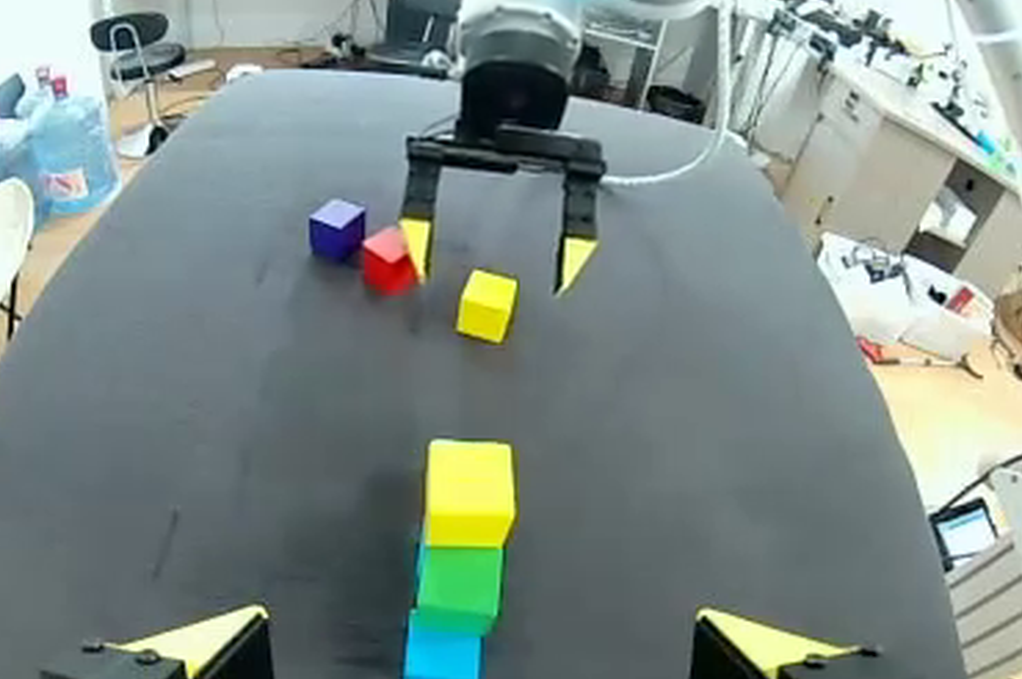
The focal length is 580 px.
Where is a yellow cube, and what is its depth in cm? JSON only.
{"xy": [468, 470], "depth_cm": 21.3}
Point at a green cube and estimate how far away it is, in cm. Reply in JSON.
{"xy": [462, 575], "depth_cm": 21.6}
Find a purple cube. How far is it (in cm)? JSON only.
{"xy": [338, 222], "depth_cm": 38.9}
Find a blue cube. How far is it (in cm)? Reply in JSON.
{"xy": [443, 663], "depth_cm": 22.1}
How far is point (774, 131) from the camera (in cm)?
204.8
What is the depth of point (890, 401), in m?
1.57
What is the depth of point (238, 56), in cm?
256.5
